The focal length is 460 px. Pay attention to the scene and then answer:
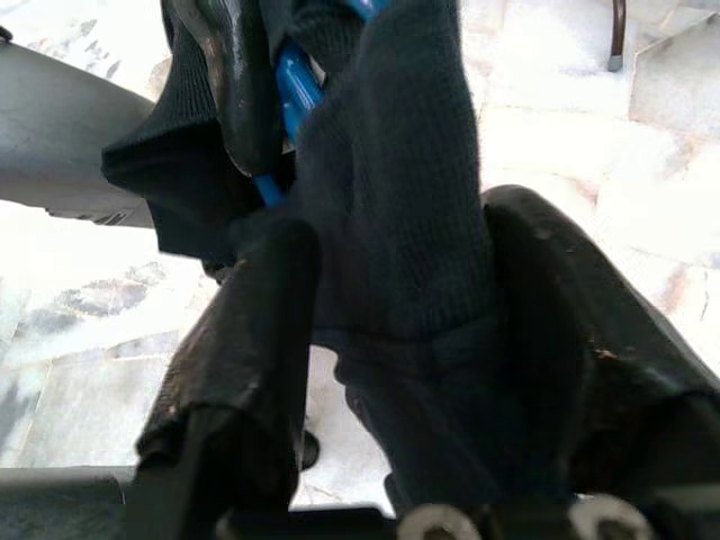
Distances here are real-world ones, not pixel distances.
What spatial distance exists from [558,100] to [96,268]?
0.97m

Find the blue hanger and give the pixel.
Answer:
(296, 97)

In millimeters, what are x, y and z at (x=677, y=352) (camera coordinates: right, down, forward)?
(42, 12, 60)

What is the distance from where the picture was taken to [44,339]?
840 millimetres

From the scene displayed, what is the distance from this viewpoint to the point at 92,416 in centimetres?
79.5

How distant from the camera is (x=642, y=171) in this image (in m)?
0.85

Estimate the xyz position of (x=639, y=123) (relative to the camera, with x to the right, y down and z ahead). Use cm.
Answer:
(54.2, -27.7, 88.2)

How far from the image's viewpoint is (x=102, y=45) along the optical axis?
102.7 centimetres

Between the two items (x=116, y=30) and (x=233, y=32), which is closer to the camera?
(x=233, y=32)

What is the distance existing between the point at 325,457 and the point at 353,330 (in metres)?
0.73

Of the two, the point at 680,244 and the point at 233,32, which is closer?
the point at 233,32

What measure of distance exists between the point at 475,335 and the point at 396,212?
0.082ft

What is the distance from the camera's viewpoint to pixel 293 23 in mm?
91

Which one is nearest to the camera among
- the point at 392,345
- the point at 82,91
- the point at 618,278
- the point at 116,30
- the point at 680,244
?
the point at 618,278

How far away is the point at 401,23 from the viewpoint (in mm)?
65

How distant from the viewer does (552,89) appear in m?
0.92

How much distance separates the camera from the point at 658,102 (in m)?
0.89
